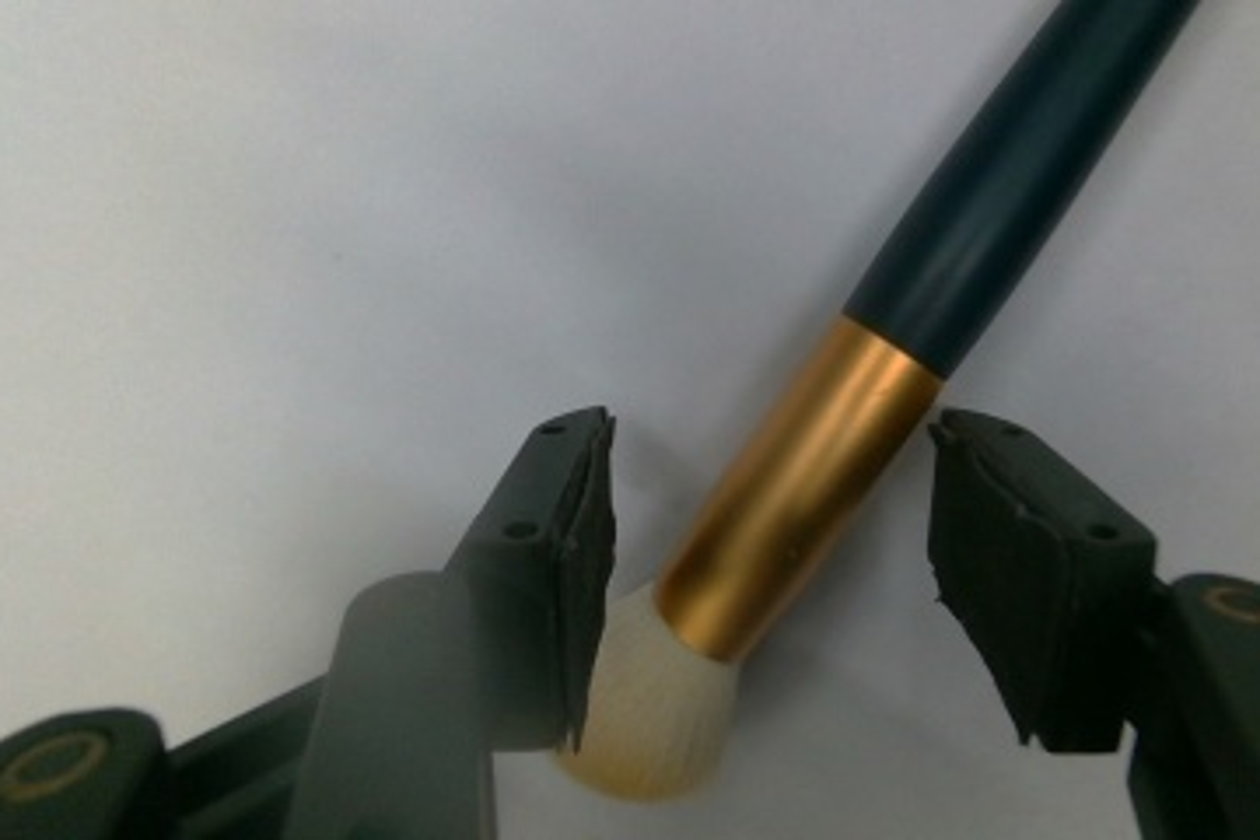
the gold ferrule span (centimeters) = 4.7
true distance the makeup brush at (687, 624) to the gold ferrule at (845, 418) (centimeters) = 3.4
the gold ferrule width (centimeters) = 1.6
